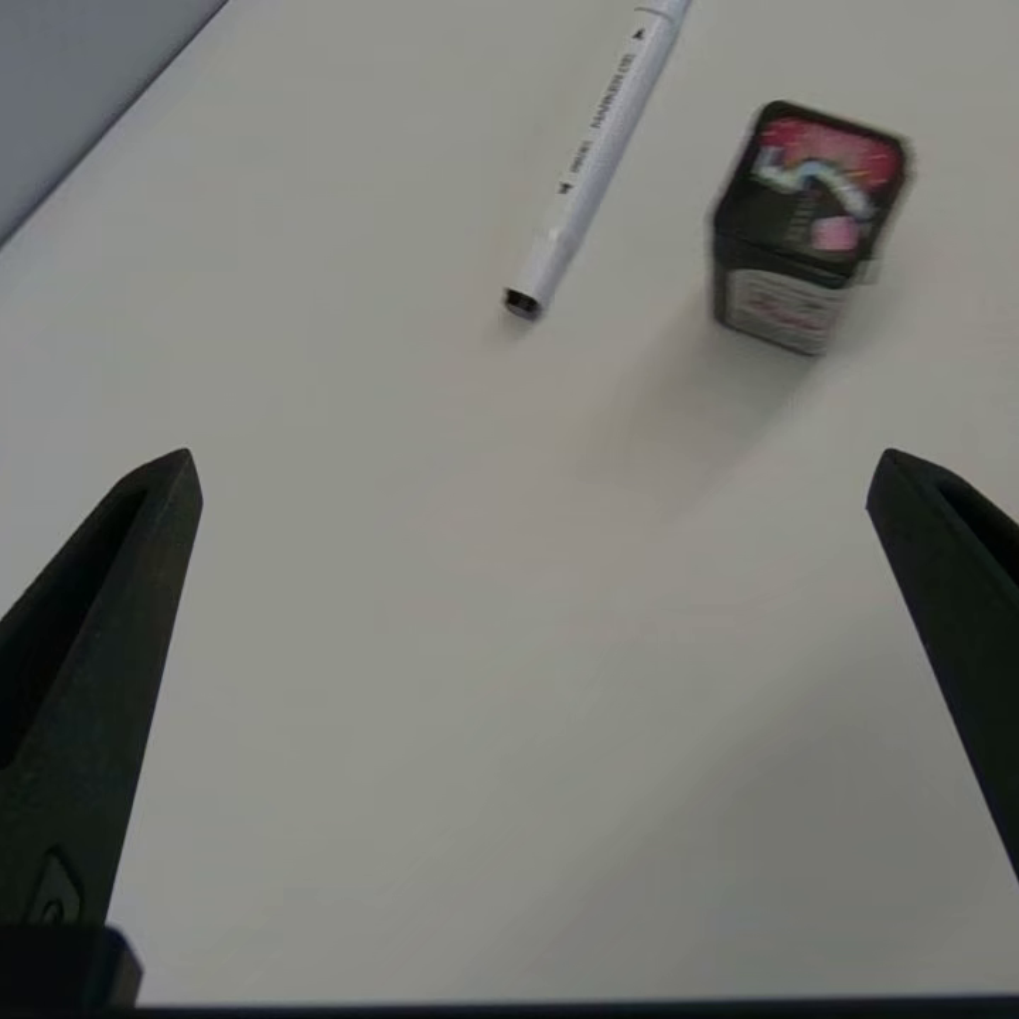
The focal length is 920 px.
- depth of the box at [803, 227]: 23.9 centimetres
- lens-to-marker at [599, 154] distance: 33.4 centimetres
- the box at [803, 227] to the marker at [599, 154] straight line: 11.9 centimetres
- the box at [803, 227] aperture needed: 4.4 centimetres
